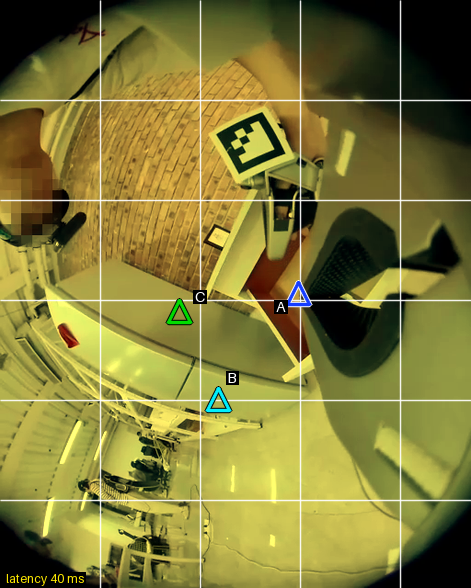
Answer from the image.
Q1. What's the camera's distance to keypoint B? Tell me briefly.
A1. It's roughly 0.625 meters from the lens.

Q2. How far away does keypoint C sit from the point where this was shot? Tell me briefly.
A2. Approximately 0.716 meters.

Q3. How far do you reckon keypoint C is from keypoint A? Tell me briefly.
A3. That's roughly 0.594 meters.

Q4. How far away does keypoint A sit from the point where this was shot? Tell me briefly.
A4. Keypoint A sits about 0.395 meters away.

